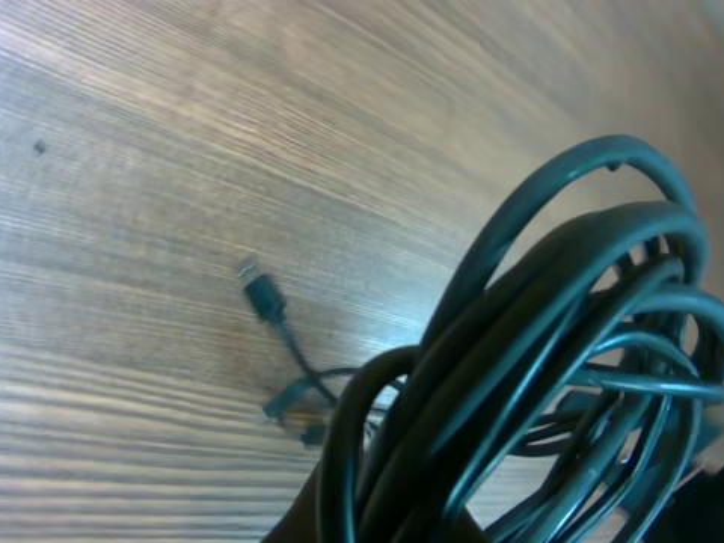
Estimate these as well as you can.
Is the point at x=687, y=516 less than 10cm from the camera?

Nope.

Is the point at x=489, y=481 less than 80cm from the camera?

Yep.

Is the point at x=157, y=183 less than 57cm from the camera?

Yep.

Is the point at x=12, y=112 less than 10cm from the camera?

Nope.

Is the point at x=15, y=404 less than 10cm from the camera?

Nope.

Is the point at x=169, y=145 less than 40cm from the camera?

Yep.

how far is the point at x=299, y=290 from the point at x=12, y=112 in real life
I need it in cm.

15.8cm.

Are the camera and the point at x=299, y=290 separated by more than 41cm?

Nope.

